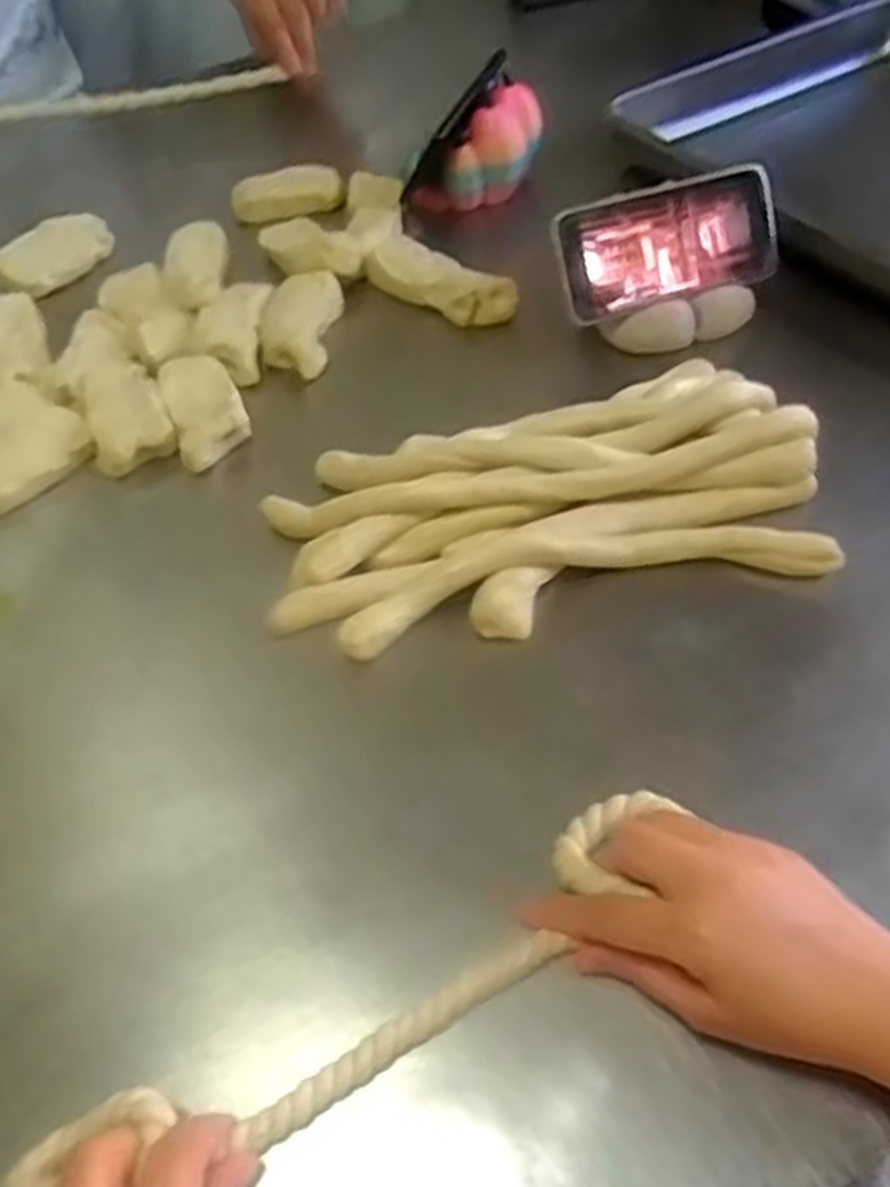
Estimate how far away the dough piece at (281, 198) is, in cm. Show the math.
Opposite edges: (230, 203), (344, 183)
Physical span across the view ≈ 9.7 cm
Apparent span = sqrt((344 - 230)^2 + (203 - 183)^2) = 116 px
Focal length ≈ 1020 px
Depth = focal length * physical span / apparent span = 1020 * 9.7 / 116 = 85.3 cm
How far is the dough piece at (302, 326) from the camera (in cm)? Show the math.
Opposite edges: (304, 273), (305, 382)
Physical span across the view ≈ 7.9 cm
Apparent span = sqrt((305 - 304)^2 + (382 - 273)^2) = 109 px
Depth = focal length * physical span / apparent span = 1020 * 7.9 / 109 = 73.9 cm
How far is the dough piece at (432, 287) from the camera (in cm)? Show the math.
Opposite edges: (365, 254), (514, 316)
Physical span across the view ≈ 12.0 cm
Apparent span = sqrt((514 - 365)^2 + (316 - 254)^2) = 161 px
Depth = focal length * physical span / apparent span = 1020 * 12.0 / 161 = 76.0 cm
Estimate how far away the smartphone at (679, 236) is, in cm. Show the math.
Opposite edges: (561, 271), (775, 221)
Physical span across the view ≈ 14.8 cm
Apparent span = sqrt((775 - 561)^2 + (271 - 221)^2) = 220 px
Depth = focal length * physical span / apparent span = 1020 * 14.8 / 220 = 68.6 cm
